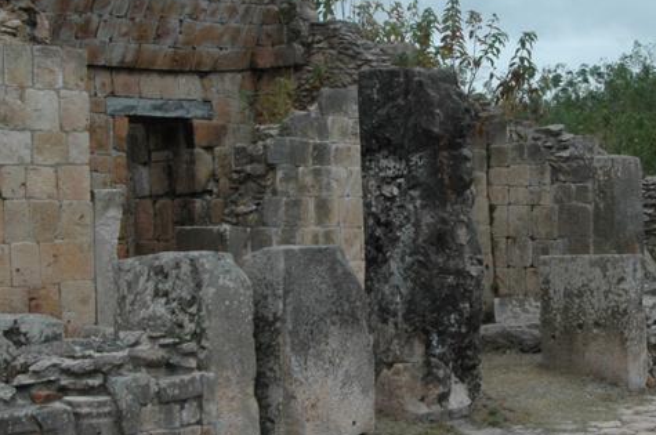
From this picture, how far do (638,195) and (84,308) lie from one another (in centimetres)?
699

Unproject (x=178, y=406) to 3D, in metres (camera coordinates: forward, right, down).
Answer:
(7.06, -0.77, 0.98)

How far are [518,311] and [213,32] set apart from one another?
5398 millimetres

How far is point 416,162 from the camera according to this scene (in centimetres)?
901

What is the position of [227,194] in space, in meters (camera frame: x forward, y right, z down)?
(16.23, -1.20, -0.29)

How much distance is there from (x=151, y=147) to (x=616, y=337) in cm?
899

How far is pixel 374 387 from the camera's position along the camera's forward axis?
8.53 m

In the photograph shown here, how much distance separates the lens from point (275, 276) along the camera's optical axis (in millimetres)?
7584

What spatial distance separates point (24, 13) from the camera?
11.3m

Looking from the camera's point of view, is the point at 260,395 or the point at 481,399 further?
the point at 481,399

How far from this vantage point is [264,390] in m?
7.57

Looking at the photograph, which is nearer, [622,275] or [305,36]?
[622,275]

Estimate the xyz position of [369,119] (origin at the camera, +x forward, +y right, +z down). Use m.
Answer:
(9.18, 0.29, -0.68)

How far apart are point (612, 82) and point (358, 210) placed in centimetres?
1739

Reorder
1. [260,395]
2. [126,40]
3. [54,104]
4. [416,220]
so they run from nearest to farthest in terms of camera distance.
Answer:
1. [260,395]
2. [416,220]
3. [54,104]
4. [126,40]

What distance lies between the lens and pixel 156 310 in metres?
7.33

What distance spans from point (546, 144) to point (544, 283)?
6.56 m

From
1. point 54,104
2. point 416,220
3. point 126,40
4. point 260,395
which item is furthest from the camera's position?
point 126,40

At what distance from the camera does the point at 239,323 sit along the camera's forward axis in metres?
7.39

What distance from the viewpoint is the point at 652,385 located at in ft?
34.1

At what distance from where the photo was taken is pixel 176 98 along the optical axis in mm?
17452

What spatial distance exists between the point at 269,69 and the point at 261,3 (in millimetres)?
891
